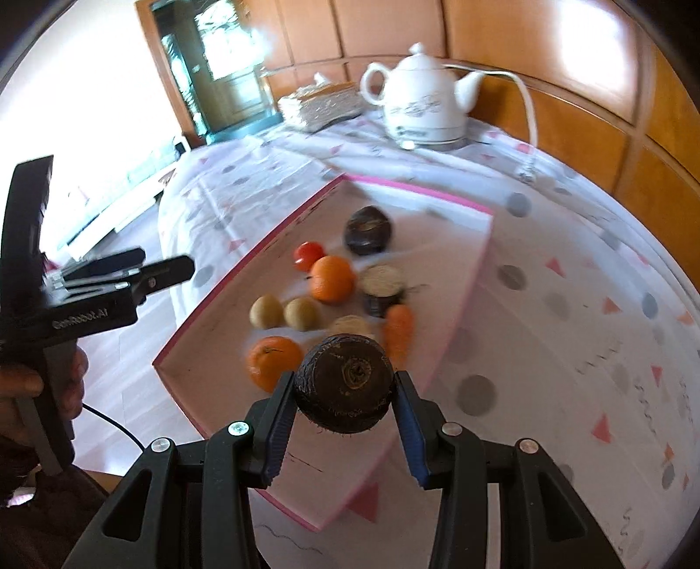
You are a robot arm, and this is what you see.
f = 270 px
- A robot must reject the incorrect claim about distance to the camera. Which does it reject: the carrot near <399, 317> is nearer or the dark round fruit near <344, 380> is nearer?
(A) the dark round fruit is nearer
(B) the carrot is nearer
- (B)
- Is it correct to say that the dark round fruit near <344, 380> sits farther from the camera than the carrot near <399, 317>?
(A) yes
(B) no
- (B)
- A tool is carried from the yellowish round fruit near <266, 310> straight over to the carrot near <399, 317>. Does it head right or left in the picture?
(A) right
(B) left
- (A)
